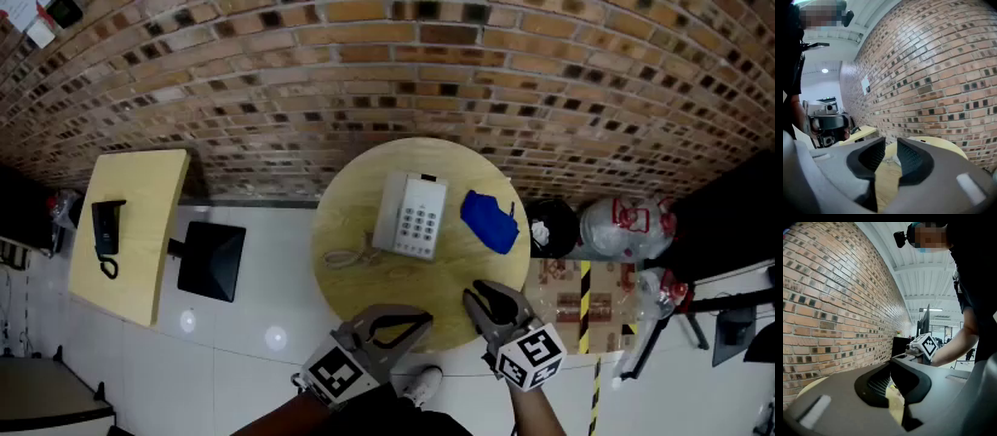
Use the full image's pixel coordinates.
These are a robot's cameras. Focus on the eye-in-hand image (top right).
<question>How far is the tabletop at (944, 144) from where the picture was taken? Round it.</question>
<answer>Looking through the camera, the tabletop at (944, 144) is about 31 centimeters away.</answer>
<question>How far does the point at (923, 133) lie from the point of view of this shot? Round it.</question>
<answer>In camera coordinates, the point at (923, 133) has a depth of 52 centimeters.</answer>
<question>How far is the point at (894, 94) from where the picture was taken? Round it.</question>
<answer>The point at (894, 94) appears at a camera distance of 67 centimeters.</answer>
<question>What depth would a depth sensor at the camera report for the point at (896, 74)? Round it.</question>
<answer>The distance from the camera to the point at (896, 74) is 60 centimeters.</answer>
<question>From this vantage point, how far off is the point at (836, 97)? Round it.</question>
<answer>The point at (836, 97) has a depth from the camera of 417 centimeters.</answer>
<question>What depth would a depth sensor at the camera report for the point at (915, 105)? Round it.</question>
<answer>The point at (915, 105) has a depth from the camera of 53 centimeters.</answer>
<question>Which of the point at (878, 149) and the point at (935, 74) is at the front, depth-wise?</question>
<answer>When the point at (878, 149) and the point at (935, 74) are compared by distance to the camera, the closer is the point at (878, 149).</answer>
